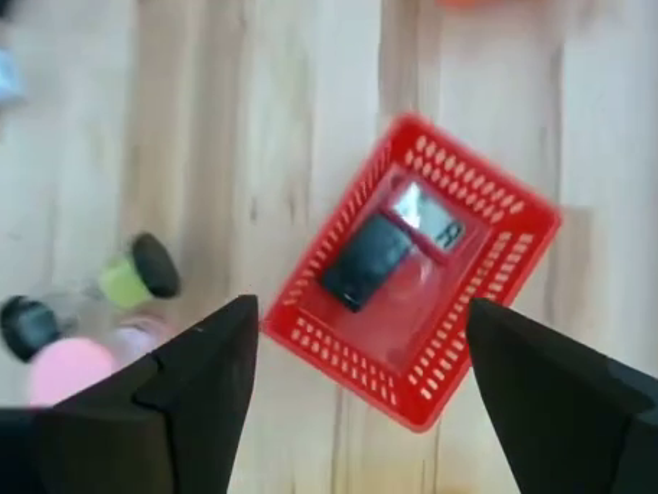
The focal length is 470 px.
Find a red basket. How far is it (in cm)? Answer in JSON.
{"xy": [407, 392], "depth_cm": 29.6}
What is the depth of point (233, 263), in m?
0.323
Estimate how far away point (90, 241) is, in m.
0.322
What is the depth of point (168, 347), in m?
0.078
